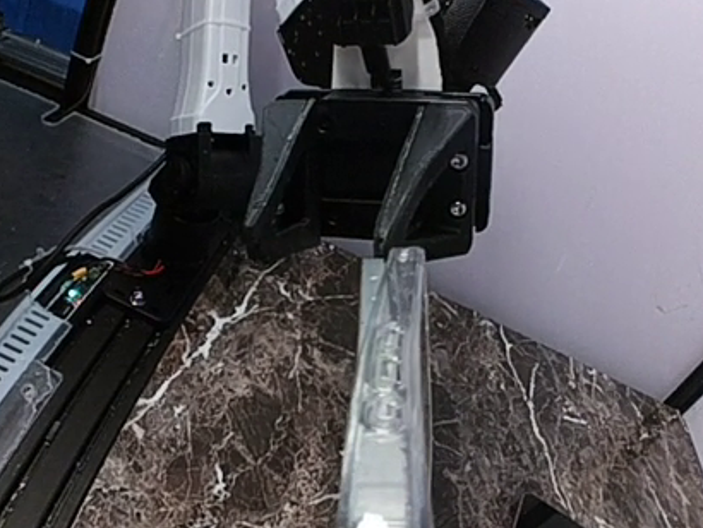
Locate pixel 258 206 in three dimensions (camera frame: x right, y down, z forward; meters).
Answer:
(-0.033, -0.021, 0.208)

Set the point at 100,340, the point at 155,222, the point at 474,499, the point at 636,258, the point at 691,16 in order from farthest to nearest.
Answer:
the point at 636,258
the point at 691,16
the point at 155,222
the point at 474,499
the point at 100,340

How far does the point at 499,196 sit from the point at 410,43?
513 mm

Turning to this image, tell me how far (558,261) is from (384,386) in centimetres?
72.1

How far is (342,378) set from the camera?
0.549 m

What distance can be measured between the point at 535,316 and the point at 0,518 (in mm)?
704

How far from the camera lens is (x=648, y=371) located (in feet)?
2.739

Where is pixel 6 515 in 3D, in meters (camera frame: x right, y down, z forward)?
(-0.228, 0.157, 0.313)

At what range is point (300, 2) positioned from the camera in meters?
0.361

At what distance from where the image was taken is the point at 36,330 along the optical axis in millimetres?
432

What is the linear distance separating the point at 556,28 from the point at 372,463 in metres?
0.656

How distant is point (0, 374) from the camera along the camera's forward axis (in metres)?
0.384

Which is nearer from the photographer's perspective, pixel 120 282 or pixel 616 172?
pixel 120 282

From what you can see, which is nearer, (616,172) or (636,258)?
(616,172)

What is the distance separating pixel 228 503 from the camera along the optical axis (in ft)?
1.292

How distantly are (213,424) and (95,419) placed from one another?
0.094 metres

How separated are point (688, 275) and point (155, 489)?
0.736 meters

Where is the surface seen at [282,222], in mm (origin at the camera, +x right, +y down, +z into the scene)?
(-29, -18, 246)

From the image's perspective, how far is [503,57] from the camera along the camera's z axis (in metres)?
0.297

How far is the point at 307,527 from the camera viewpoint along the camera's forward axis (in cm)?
40.3

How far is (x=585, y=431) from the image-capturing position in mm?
649

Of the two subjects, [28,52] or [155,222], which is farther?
[28,52]

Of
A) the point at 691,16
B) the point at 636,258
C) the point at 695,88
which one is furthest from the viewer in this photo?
the point at 636,258
